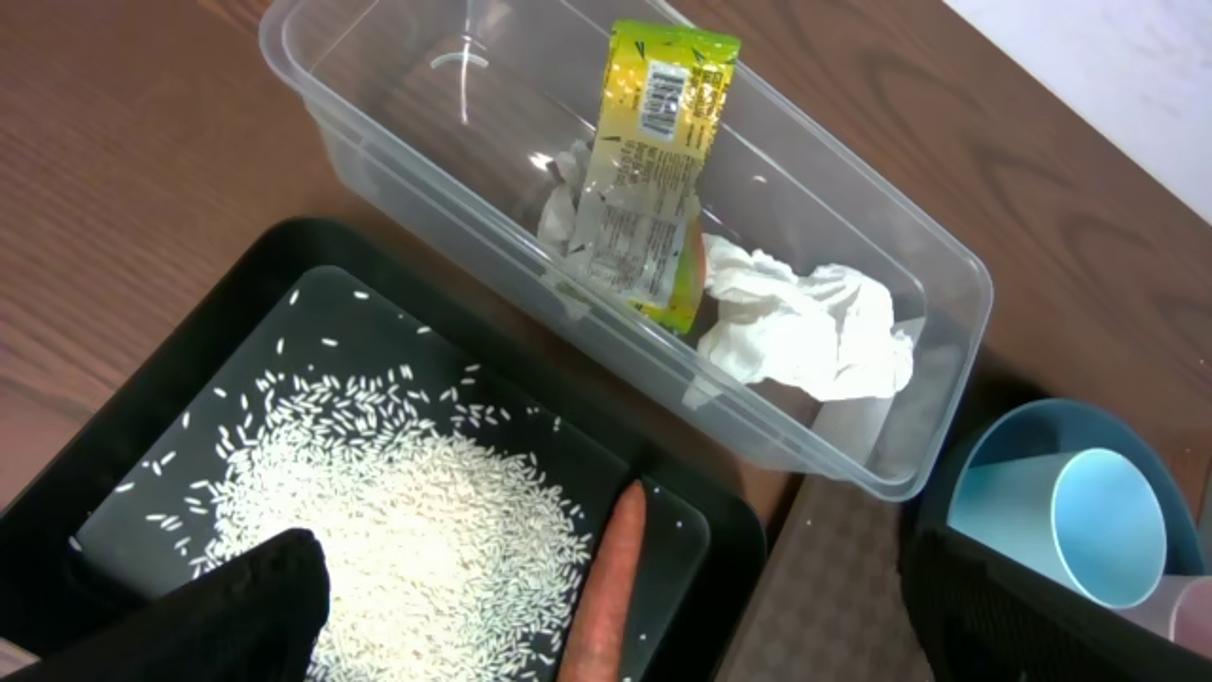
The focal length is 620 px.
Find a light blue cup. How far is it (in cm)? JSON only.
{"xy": [1087, 537], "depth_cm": 32.7}
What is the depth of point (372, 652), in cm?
27.0
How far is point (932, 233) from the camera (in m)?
0.30
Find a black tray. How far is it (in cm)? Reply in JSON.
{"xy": [69, 590], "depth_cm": 24.2}
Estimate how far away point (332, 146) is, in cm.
26.9
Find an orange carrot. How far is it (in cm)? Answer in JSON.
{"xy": [612, 571], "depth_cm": 29.2}
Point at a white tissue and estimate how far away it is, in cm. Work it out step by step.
Location: (802, 332)
Edge pixels: (719, 307), (911, 352)
Size in pixels = √((911 - 719)² + (352 - 307)²) = 197 px
True size ≈ 9.8 cm
Distance from the camera = focal length · true size / size in pixels = 620 · 9.8 / 197 = 30.8 cm
